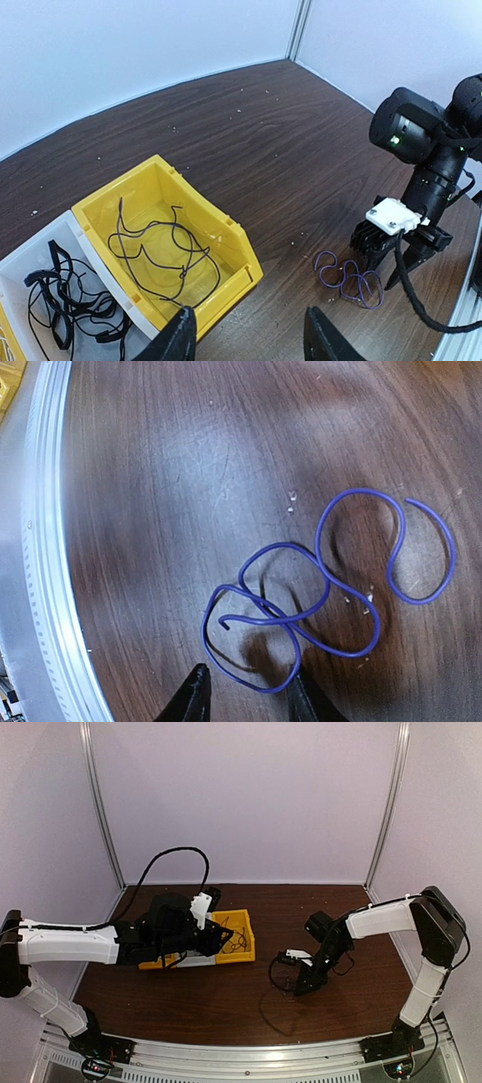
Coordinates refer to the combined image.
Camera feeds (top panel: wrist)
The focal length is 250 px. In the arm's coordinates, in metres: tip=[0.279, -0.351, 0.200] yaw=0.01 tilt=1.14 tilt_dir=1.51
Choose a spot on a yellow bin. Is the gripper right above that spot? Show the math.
Yellow bin: pixel (234, 289)
Where the gripper would land: (222, 349)
Error right in the image ~ 0.008 m
Error up in the image ~ 0.060 m
Image right, in the arm's axes = (cos(yaw), sin(yaw)) = (cos(0.01), sin(0.01)) = (1.000, 0.010)
Image up, in the arm's axes = (-sin(yaw), cos(yaw)) = (-0.010, 1.000)
Move = error right * image right + error up * image up = 0.008 * (1.000, 0.010) + 0.060 * (-0.010, 1.000) = (0.007, 0.060) m
New position = tip + move = (0.279, -0.351) + (0.007, 0.060) = (0.286, -0.291) m
Length of the move = sqrt(0.007**2 + 0.060**2) = 0.060 m
Lined up (within 0.02 m)? 0.060 >= 0.02, so no
